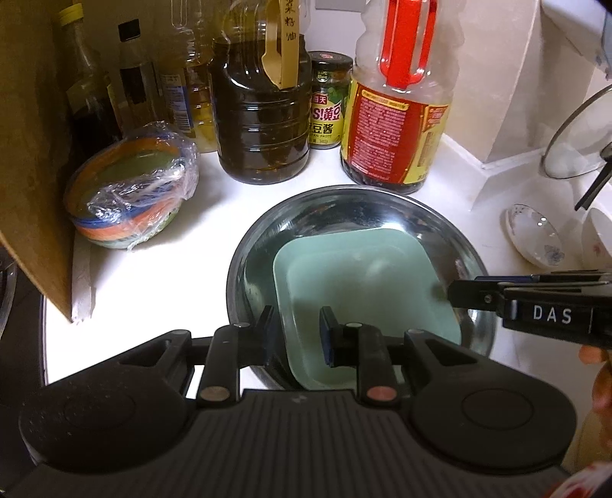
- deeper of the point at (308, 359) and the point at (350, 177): the point at (350, 177)
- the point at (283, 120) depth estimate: 27.1 centimeters
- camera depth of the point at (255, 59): 22.2 centimeters
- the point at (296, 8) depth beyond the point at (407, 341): 9.3 centimeters
